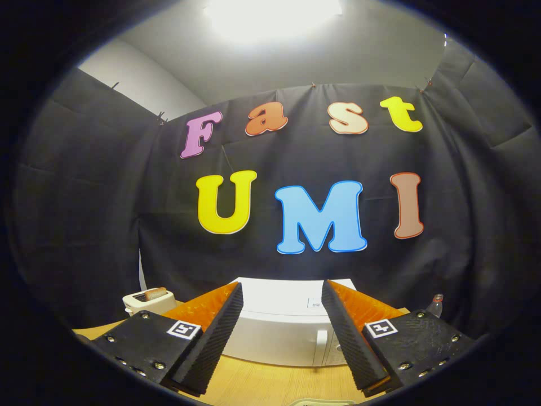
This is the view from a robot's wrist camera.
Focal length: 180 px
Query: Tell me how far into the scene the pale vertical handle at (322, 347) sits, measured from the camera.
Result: 27.8 cm
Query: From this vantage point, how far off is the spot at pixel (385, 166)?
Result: 61.8 cm
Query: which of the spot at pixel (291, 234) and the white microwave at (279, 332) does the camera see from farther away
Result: the spot at pixel (291, 234)
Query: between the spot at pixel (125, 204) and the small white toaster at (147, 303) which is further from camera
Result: the spot at pixel (125, 204)
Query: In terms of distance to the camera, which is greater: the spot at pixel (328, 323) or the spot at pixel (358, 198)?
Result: the spot at pixel (358, 198)
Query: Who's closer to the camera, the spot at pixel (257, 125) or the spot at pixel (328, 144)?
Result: the spot at pixel (328, 144)
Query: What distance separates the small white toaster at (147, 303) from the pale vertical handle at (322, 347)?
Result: 55.4 cm
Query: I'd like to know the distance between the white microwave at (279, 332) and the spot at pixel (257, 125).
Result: 93.2 cm
